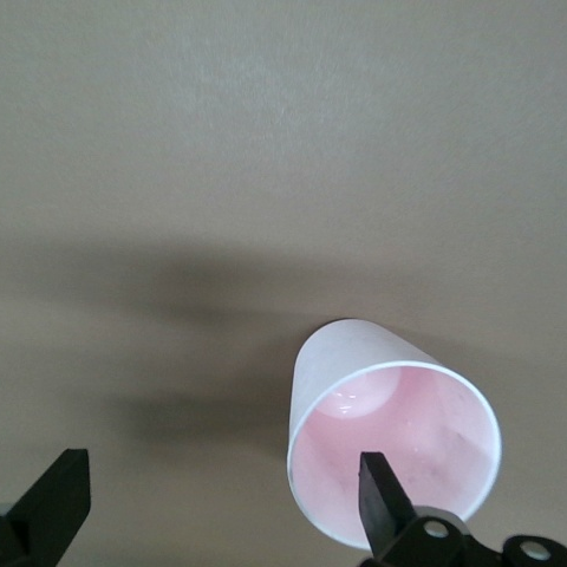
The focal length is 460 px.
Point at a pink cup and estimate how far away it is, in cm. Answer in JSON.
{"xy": [371, 392], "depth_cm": 24.0}
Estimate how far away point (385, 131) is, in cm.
21.3
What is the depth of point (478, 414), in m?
0.170
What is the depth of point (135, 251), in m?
0.223
